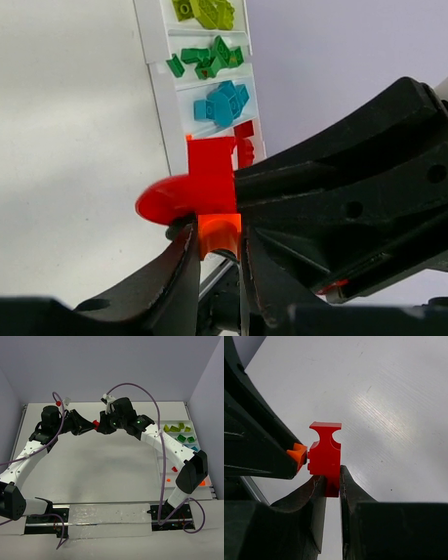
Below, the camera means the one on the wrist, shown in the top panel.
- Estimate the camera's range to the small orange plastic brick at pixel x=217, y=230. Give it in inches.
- Looks like 5.6 in.
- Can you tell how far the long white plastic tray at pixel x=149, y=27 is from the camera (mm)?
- Looks like 515 mm.
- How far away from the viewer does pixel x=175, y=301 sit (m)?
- 0.076 m from the camera.
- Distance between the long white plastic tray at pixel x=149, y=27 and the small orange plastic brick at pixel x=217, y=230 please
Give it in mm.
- The distance is about 437 mm.
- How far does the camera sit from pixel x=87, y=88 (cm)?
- 44.3 cm, roughly.
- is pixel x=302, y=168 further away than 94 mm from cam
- Yep
